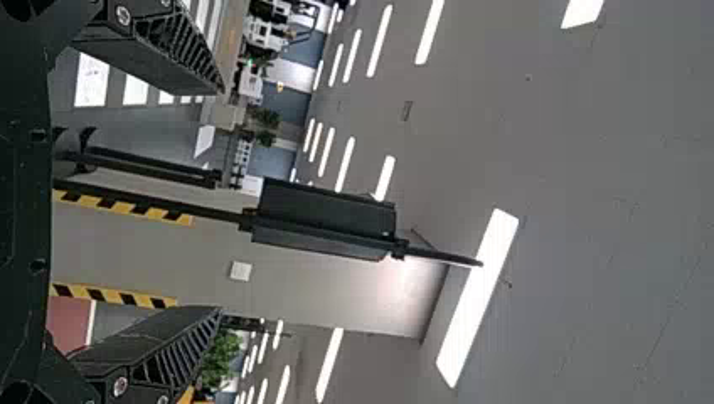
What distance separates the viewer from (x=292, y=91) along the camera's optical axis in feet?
30.75

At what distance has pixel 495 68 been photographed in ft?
9.11

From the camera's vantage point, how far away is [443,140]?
3318 mm

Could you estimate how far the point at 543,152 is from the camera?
2.13 meters

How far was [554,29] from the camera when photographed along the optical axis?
2.25 meters

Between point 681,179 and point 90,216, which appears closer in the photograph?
point 681,179

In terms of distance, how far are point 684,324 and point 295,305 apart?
206.8cm

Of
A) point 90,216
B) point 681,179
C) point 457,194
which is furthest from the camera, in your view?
point 457,194

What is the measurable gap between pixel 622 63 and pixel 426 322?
210.8 cm

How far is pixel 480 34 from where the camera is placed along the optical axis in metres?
3.07

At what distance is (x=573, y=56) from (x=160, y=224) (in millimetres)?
2617

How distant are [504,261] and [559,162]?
2.196ft

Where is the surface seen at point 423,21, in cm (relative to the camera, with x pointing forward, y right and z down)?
(442.6, 80.1, -218.9)

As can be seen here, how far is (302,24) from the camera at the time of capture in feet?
30.00

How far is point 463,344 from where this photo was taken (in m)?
2.43

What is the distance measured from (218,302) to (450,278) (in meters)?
1.66

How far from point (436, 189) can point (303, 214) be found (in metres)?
1.78

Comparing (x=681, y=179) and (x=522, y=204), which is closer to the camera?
(x=681, y=179)

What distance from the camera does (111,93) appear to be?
2474 mm

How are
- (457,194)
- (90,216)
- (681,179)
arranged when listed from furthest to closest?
(457,194)
(90,216)
(681,179)

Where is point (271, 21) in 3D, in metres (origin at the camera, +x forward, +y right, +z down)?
(7.958, -1.884, -3.938)

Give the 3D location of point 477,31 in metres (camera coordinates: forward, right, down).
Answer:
(3.148, 1.038, -1.470)

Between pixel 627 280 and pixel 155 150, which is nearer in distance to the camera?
pixel 627 280
